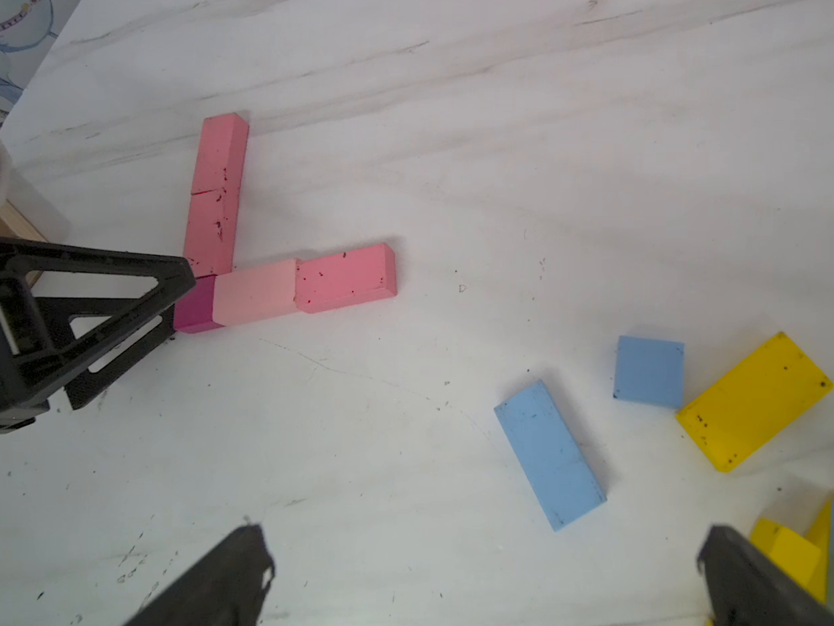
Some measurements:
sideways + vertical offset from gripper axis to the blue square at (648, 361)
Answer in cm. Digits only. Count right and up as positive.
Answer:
8.1, -3.4
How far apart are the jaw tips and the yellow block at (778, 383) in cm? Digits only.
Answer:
17.4
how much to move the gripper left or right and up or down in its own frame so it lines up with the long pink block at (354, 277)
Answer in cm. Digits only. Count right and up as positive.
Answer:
-7.7, -2.0
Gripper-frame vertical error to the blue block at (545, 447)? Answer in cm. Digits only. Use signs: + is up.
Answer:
-6.9
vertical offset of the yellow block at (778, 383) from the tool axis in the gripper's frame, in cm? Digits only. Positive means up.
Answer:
-3.4
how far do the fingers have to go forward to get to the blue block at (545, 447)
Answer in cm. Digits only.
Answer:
10.5
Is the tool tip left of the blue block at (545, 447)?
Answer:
Yes.
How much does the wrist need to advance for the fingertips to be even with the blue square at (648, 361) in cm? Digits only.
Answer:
12.3
